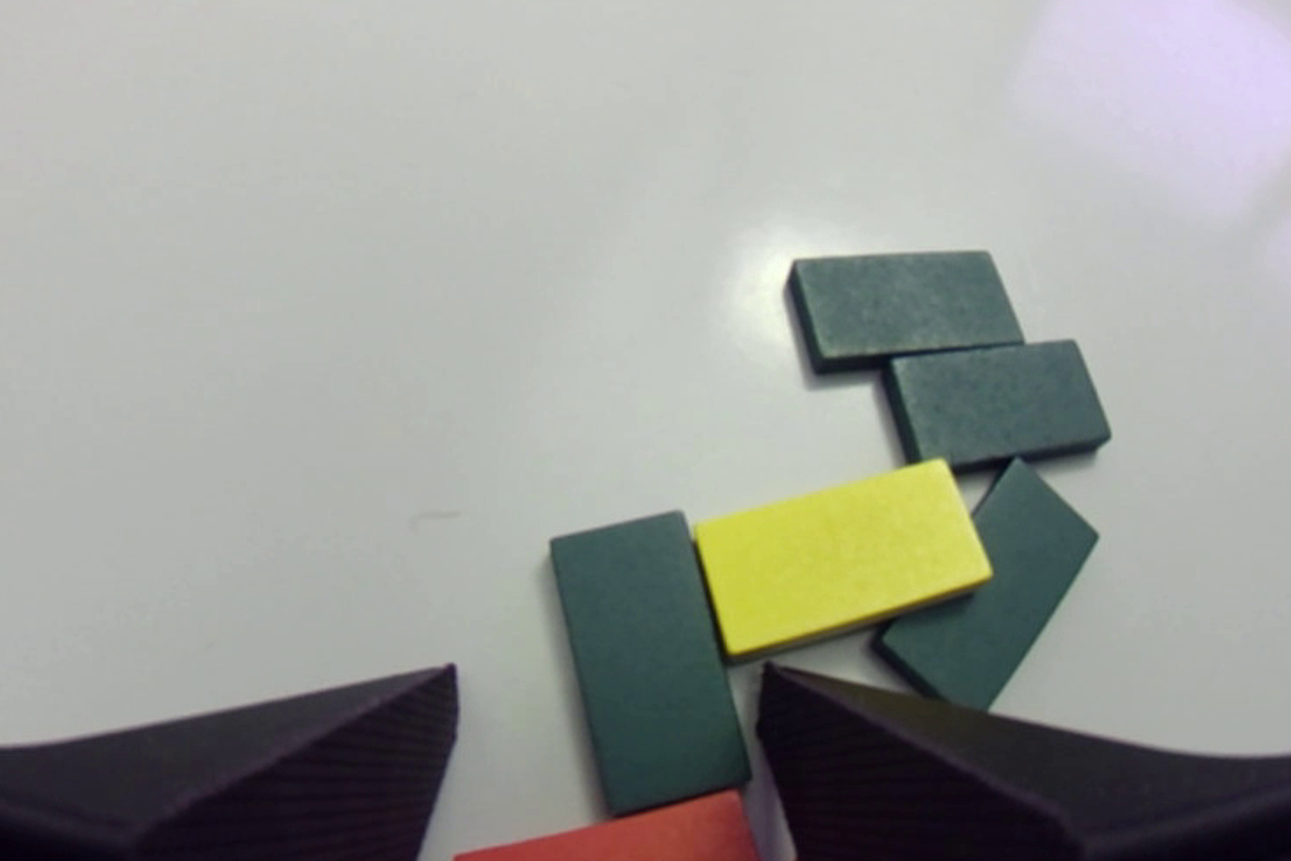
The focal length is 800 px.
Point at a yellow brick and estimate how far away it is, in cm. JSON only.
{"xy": [827, 559], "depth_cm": 11.2}
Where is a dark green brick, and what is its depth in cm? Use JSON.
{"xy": [897, 303], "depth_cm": 13.2}
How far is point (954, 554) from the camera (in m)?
0.11
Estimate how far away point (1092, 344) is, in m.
0.14
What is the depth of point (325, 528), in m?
0.12
